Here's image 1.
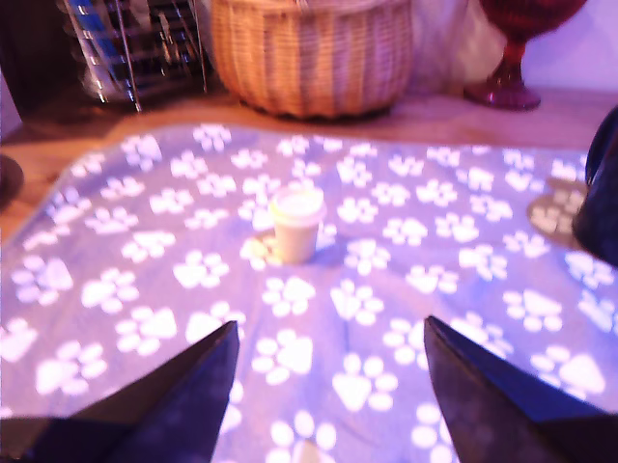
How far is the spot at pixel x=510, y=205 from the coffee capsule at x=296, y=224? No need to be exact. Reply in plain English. Best guess: 19 cm.
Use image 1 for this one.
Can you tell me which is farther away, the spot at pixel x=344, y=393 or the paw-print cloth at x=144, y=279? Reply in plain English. The paw-print cloth at x=144, y=279, it's more distant.
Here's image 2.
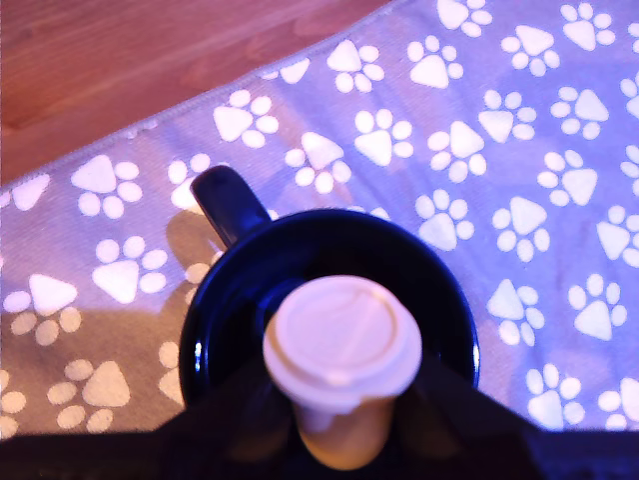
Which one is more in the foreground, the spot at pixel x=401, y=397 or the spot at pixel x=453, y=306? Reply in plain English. That's the spot at pixel x=401, y=397.
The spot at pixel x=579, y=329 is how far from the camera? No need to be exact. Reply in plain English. Looks like 23 cm.
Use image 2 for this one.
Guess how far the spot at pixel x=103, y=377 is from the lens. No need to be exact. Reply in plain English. I'd say 20 cm.
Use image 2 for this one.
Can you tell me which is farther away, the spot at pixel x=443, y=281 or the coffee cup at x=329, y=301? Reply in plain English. The spot at pixel x=443, y=281 is further away.
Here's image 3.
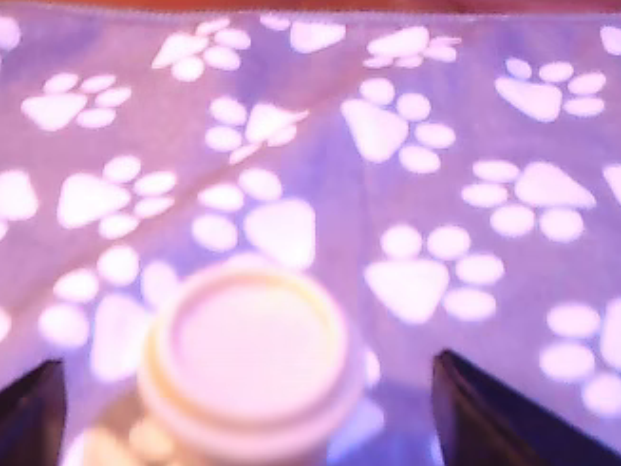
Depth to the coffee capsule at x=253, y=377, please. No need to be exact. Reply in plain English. 13 cm.
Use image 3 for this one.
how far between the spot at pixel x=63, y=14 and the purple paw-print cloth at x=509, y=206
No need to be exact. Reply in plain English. Around 16 cm, point to point.
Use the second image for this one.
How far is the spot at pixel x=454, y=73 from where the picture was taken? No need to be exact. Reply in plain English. Depth: 26 cm.
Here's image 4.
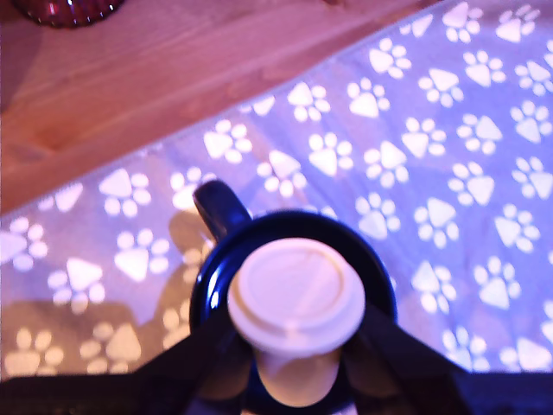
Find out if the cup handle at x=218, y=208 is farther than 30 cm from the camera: no
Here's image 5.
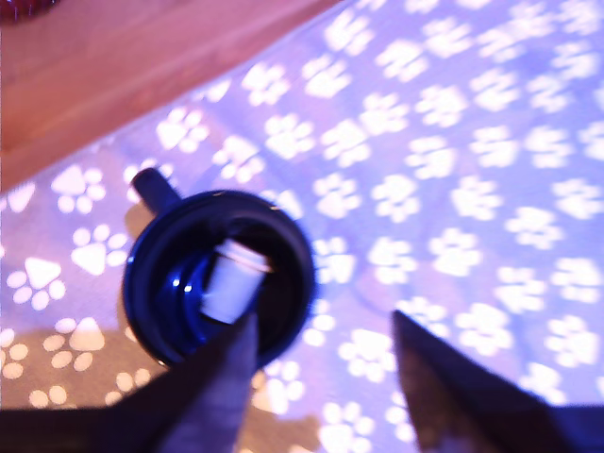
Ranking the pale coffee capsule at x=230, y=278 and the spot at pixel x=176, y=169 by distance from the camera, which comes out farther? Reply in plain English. The spot at pixel x=176, y=169 sits farther back.
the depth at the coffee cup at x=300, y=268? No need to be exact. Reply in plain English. I'd estimate 19 cm.
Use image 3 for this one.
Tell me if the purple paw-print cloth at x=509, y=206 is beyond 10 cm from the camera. yes
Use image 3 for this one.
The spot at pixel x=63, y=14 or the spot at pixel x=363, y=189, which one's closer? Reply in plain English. The spot at pixel x=363, y=189 is nearer the lens.
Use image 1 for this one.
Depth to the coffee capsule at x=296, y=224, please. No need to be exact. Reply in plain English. Roughly 26 cm from the viewpoint.
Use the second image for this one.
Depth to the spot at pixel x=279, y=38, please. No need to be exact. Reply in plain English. Estimated at 25 cm.
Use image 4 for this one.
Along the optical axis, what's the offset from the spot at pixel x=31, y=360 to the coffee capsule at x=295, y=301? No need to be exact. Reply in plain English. Just about -13 cm.
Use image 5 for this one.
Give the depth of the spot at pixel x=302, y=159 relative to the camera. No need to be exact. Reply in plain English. The spot at pixel x=302, y=159 sits about 30 cm away.
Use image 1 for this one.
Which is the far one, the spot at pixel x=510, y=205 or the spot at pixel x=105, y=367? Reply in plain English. Farther: the spot at pixel x=510, y=205
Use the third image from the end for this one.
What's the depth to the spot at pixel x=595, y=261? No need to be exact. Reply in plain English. I'd say 21 cm.
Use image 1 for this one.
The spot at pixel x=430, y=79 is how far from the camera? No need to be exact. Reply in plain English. 60 cm, roughly.
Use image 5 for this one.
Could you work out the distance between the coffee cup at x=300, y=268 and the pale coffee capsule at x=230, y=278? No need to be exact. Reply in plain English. Just about 4 cm.
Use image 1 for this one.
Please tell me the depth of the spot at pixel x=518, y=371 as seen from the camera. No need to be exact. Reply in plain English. Approximately 9 cm.
